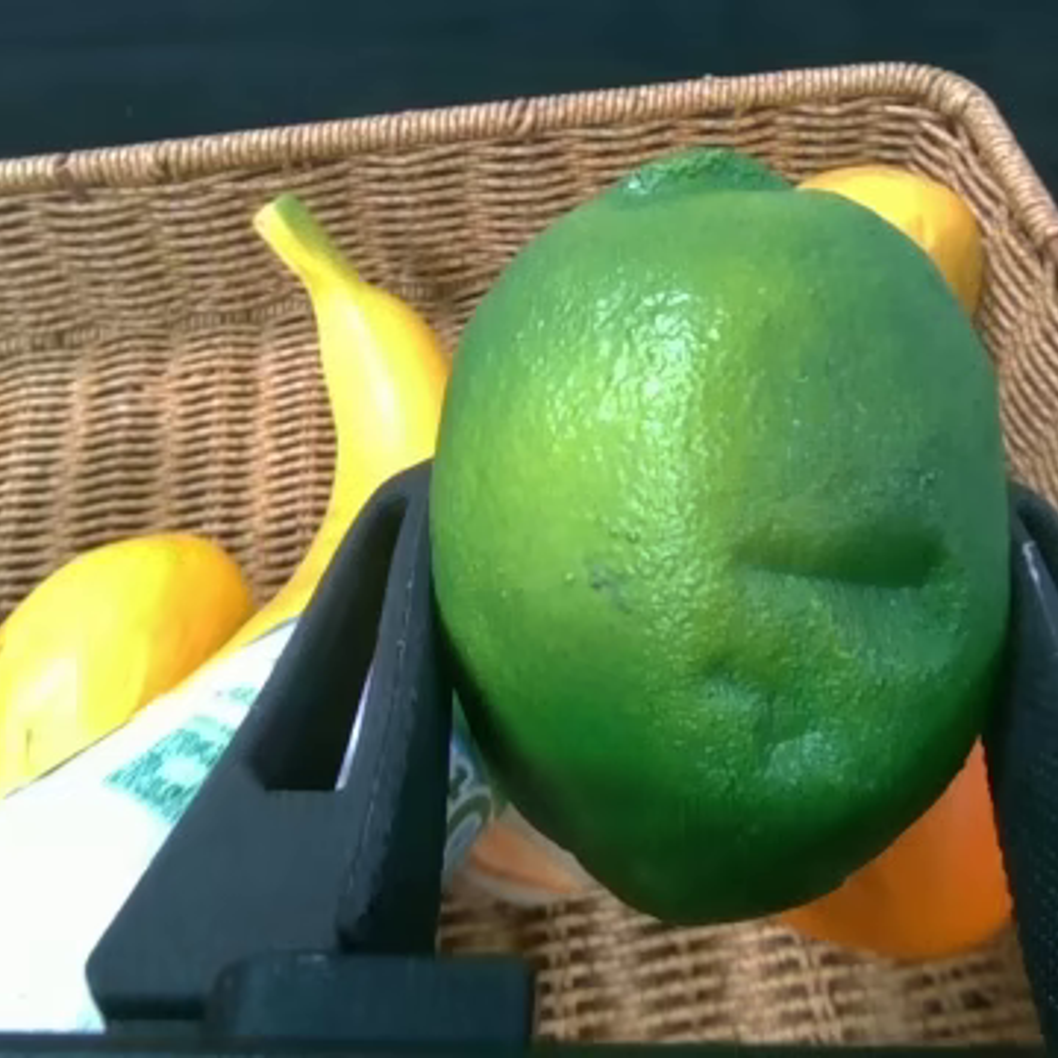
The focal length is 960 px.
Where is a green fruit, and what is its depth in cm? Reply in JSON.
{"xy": [721, 465], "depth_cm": 8.7}
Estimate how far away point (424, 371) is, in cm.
26.3
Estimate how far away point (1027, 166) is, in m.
0.265
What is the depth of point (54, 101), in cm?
40.6
